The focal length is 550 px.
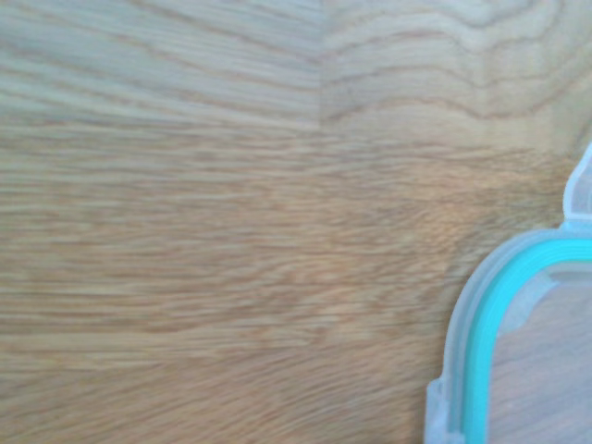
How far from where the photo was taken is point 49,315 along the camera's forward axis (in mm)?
106

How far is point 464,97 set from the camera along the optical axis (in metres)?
0.150

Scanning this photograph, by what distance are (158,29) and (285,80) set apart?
2.9cm

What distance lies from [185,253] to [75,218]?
0.023 meters

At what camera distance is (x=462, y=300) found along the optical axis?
15.2cm

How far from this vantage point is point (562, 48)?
167 mm

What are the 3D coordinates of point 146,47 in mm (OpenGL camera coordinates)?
(-32, 36, -112)

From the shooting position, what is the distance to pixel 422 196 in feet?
0.476

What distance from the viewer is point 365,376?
0.455 ft

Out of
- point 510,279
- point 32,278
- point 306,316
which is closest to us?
point 32,278

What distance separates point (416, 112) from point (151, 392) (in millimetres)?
92

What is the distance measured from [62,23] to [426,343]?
11.2 centimetres

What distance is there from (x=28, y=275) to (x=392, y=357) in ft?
0.285

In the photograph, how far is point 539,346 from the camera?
0.166m

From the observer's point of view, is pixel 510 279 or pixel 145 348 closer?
pixel 145 348

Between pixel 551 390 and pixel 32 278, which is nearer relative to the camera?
pixel 32 278

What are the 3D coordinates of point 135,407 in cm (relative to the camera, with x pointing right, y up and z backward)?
(-3.4, -3.7, -11.4)

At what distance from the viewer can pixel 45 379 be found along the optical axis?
106mm

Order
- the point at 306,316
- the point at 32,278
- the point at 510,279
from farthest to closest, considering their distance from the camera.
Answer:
the point at 510,279
the point at 306,316
the point at 32,278

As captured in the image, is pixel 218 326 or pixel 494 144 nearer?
pixel 218 326

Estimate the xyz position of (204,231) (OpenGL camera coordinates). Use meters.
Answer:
(-0.021, -0.001, -0.119)

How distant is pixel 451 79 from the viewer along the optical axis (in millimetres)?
148

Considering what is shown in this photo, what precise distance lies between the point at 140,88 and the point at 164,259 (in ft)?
0.115
